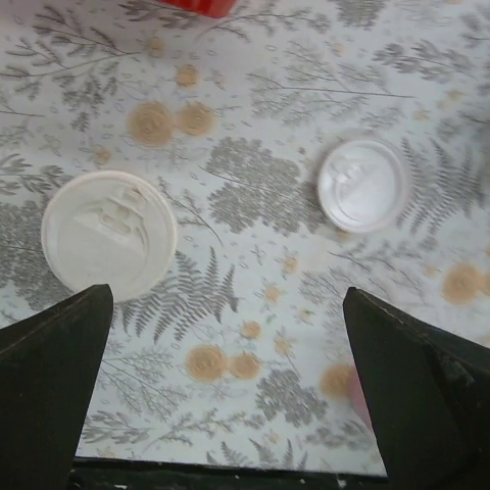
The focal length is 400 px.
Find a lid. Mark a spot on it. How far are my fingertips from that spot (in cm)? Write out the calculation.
Where the fingertips would meet: pixel (228, 297), depth ≈ 14.9 cm
Lid: pixel (109, 225), depth ≈ 26.1 cm
Forward = object depth - fingertip depth = 26.1 - 14.9 = 11.2 cm
Right of the fingertips ≈ -7.8 cm
Down from the fingertips ≈ -3.3 cm
Total distance = √(forward² + right² + down²) = √(11.2² + (-7.8)² + (-3.3)²) = 14.0 cm
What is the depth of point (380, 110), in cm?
39.3
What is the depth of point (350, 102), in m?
0.39
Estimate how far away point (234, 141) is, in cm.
37.7
